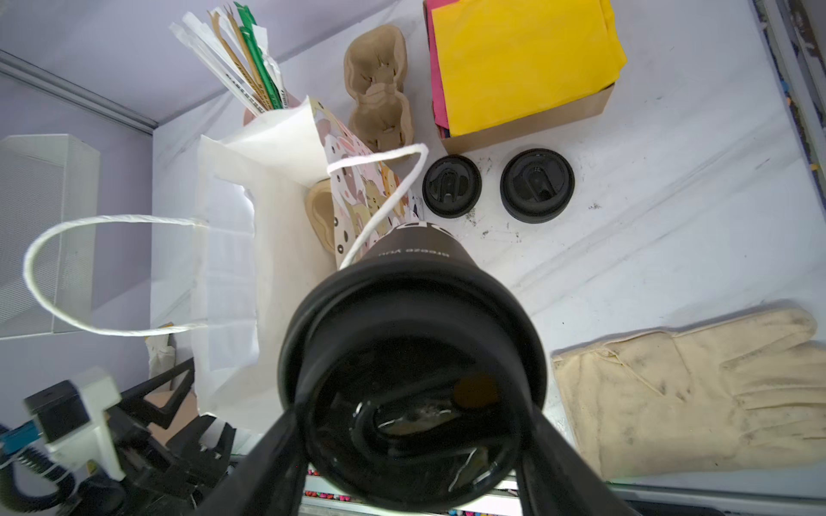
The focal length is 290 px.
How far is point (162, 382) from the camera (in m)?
0.34
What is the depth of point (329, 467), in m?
0.08
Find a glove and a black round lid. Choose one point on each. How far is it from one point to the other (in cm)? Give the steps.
Glove: at (710, 398), depth ~ 30.2 cm
Black round lid: at (537, 176), depth ~ 36.7 cm
Difference in the image plane ~ 27.7 cm
Depth difference = 36.7 - 30.2 = 6.5 cm
Total distance = sqrt(difference in the image plane**2 + depth difference**2) = sqrt(27.7**2 + 6.5**2) = 28.5 cm
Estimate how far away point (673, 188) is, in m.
0.34
